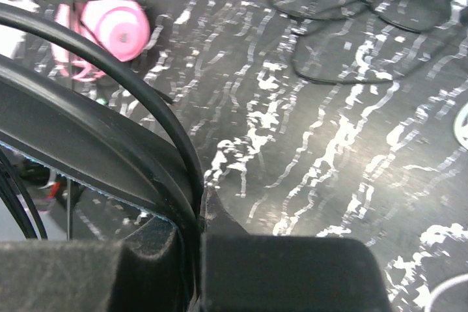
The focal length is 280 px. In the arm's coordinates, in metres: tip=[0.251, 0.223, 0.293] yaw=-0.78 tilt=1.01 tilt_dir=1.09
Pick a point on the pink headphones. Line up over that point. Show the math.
Pink headphones: pixel (112, 19)
Spot straight below the gripper: (286, 184)
Offset right in the picture ~ -0.236 m
Offset up in the picture ~ 0.249 m
Picture right, in the arm's axes = (cos(yaw), sin(yaw)) = (cos(-0.78), sin(-0.78)) = (0.711, -0.703)
Picture up, in the arm's axes = (-sin(yaw), cos(yaw)) = (0.703, 0.711)
Move = offset right * picture right + offset up * picture up = -0.236 * (0.711, -0.703) + 0.249 * (0.703, 0.711) = (0.007, 0.343) m
Goal = tip + move = (0.251, 0.223) + (0.007, 0.343) = (0.258, 0.566) m
Distance to move = sqrt(0.007**2 + 0.343**2) = 0.343 m
Lined up before moving (within 0.02 m)? 0.343 >= 0.02, so no
